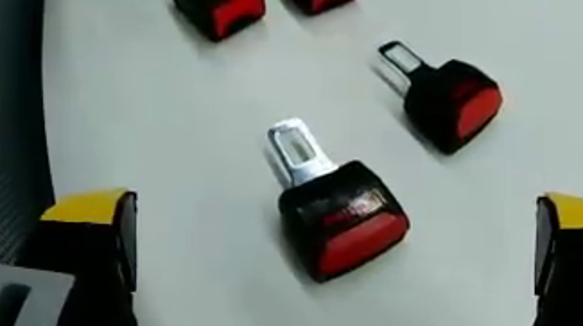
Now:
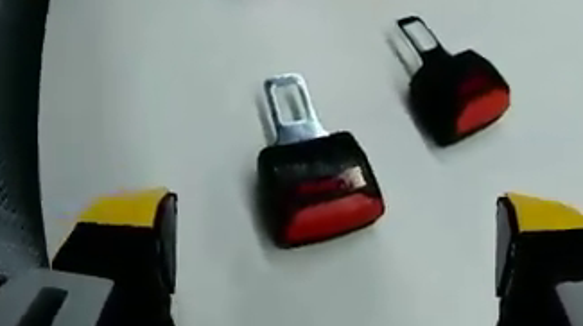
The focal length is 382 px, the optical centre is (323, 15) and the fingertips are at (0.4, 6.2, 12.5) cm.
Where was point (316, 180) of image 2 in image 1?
[338, 211]
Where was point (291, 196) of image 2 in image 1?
[318, 231]
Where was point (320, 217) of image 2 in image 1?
[350, 245]
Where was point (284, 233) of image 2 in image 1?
[319, 268]
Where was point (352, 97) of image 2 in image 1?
[352, 128]
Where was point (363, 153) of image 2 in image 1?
[376, 176]
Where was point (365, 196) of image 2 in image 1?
[388, 214]
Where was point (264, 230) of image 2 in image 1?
[300, 268]
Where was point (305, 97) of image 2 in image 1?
[309, 138]
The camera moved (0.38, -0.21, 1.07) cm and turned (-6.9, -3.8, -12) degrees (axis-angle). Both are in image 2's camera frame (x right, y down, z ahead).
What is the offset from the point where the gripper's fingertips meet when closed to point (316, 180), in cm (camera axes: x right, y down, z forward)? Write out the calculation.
In image 1: (338, 211)
Lens distortion: too large to triangulate
Depth ≈ 15.8 cm
Right of the camera ≈ -0.3 cm
Down from the camera ≈ 7.3 cm
Offset = (right, down, depth) − fingertips = (-0.3, 7.3, 15.8) − (0.4, 6.2, 12.5) = (-0.7, 1.1, 3.3) cm
Between the fingers? no
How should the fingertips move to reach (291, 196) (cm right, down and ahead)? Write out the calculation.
In image 1: (318, 231)
Lens distortion: too large to triangulate
Depth ≈ 15.1 cm
Right of the camera ≈ -1.4 cm
Down from the camera ≈ 7.8 cm
Offset = (right, down, depth) − fingertips = (-1.4, 7.8, 15.1) − (0.4, 6.2, 12.5) = (-1.8, 1.6, 2.6) cm
Between the fingers? no
